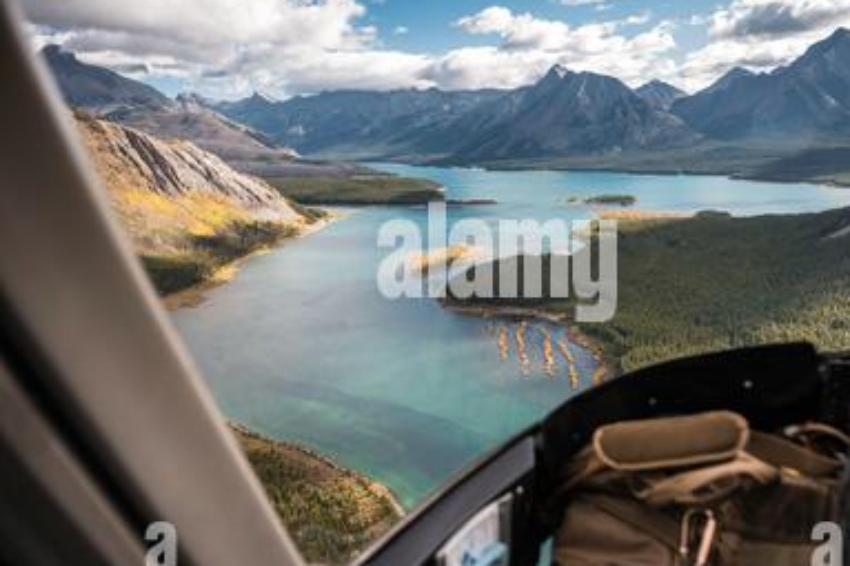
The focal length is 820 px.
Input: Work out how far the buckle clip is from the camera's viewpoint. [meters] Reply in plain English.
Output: From the lens, the buckle clip is about 1.078m away.
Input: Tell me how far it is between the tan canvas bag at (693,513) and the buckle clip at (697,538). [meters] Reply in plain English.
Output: In the real scene, the tan canvas bag at (693,513) and the buckle clip at (697,538) are separated by 0.032m, point to point.
